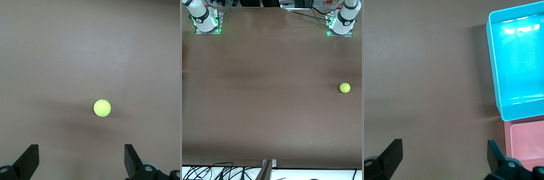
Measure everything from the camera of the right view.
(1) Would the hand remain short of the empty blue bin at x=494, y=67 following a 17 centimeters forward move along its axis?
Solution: yes
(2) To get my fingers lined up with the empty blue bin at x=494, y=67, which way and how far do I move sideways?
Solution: 0.132 meters to the right
